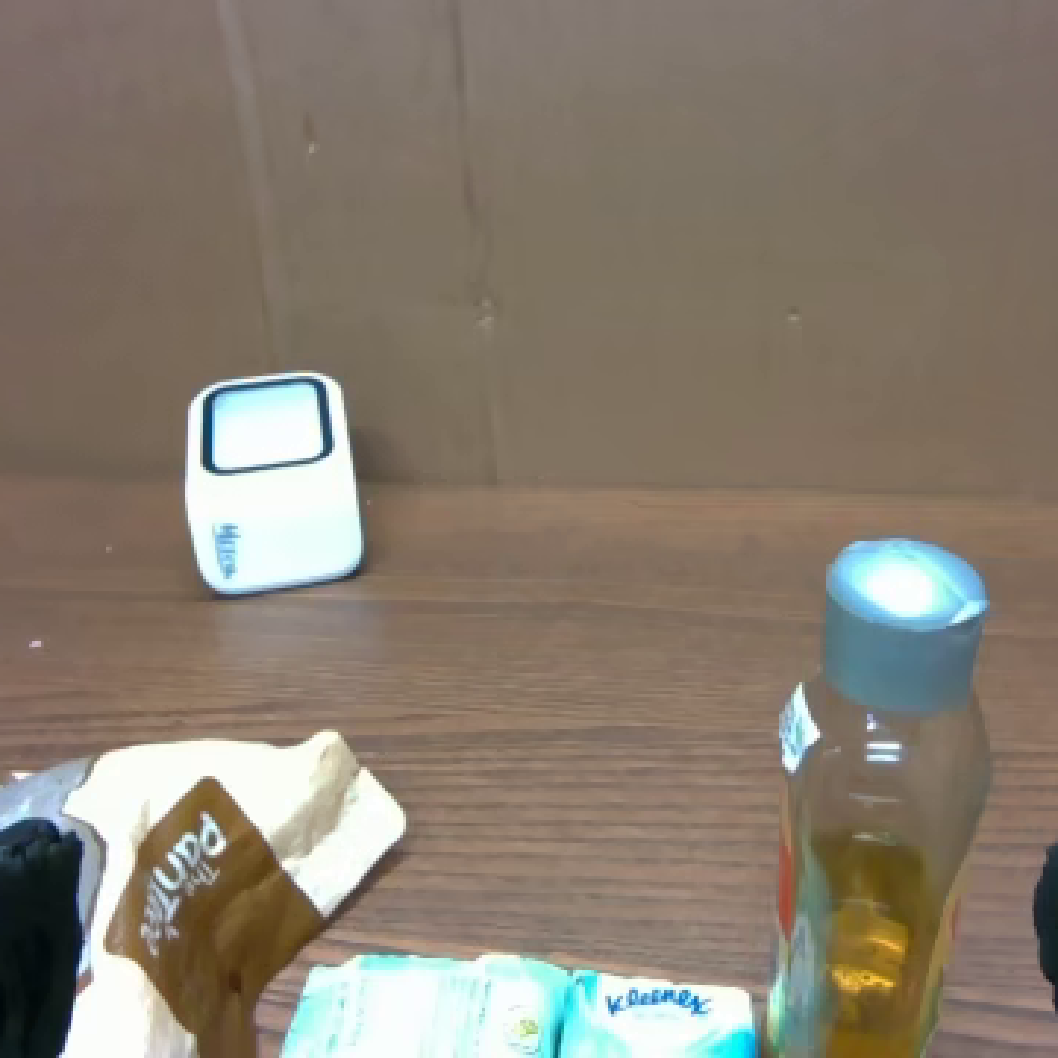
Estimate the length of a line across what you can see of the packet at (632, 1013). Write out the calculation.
Real span ≈ 5.0 cm
Edge pixels: (565, 1013), (750, 1013)
Span in the image = 750 − 565 = 185 px
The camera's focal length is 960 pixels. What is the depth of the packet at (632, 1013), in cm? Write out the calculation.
Depth = focal length × real span ÷ span in the image = 960 × 5.0 ÷ 185 = 25.9 cm
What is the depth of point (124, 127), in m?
0.59
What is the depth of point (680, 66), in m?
0.53
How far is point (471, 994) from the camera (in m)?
0.26
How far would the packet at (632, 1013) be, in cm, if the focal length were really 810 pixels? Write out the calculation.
Depth = focal length × real span ÷ span in the image = 810 × 5.0 ÷ 185 = 21.9 cm
